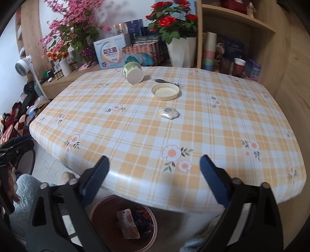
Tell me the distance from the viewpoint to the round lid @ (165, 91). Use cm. 39.4 centimetres
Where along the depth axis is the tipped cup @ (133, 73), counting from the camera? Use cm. 41.6 centimetres
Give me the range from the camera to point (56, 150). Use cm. 26.4 centimetres
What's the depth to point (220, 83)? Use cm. 42.8 centimetres
